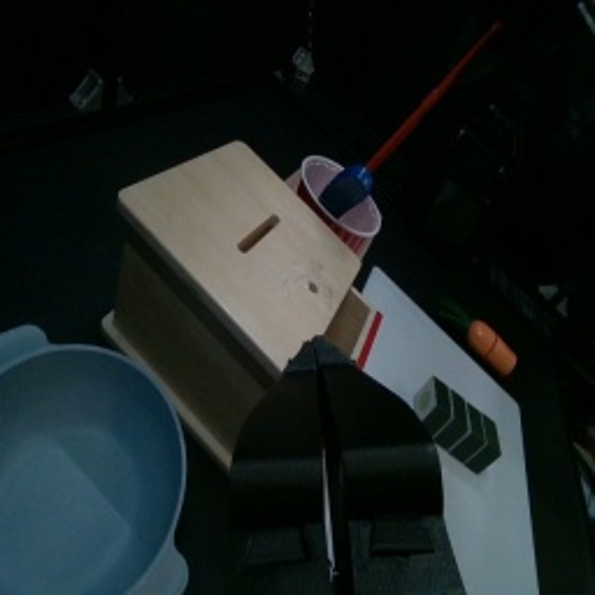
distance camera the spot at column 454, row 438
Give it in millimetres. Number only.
389
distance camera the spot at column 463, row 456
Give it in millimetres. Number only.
398
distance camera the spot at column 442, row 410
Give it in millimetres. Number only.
380
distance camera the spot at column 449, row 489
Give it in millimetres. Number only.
378
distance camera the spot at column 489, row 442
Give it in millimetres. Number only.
383
